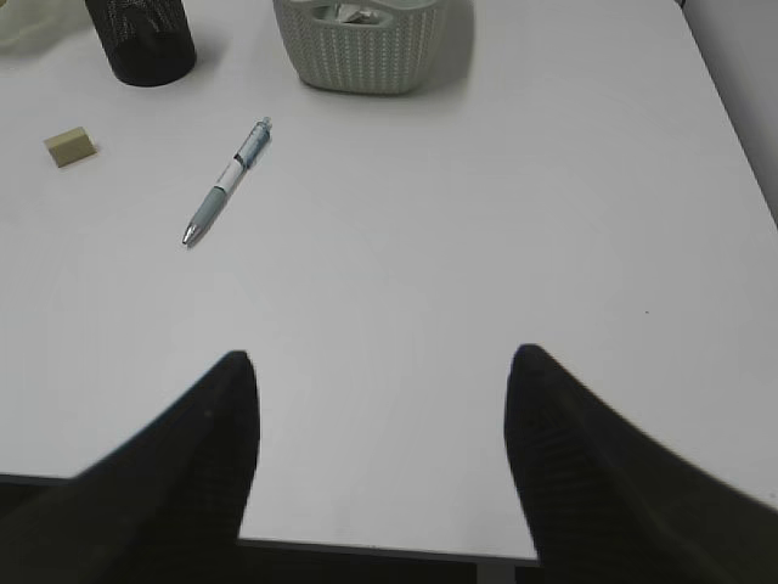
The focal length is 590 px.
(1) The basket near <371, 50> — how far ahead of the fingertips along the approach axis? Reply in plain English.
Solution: Counting only the direction the gripper points, the basket near <371, 50> is ahead of the jaw tips by 42.4 cm.
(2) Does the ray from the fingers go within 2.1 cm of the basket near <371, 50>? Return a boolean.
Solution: False
